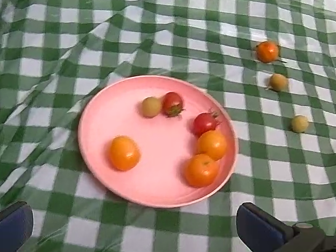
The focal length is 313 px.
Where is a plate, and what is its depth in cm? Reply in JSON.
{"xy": [103, 121], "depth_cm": 40.1}
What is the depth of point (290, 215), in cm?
34.7
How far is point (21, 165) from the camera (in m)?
0.343
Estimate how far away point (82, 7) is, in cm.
52.6
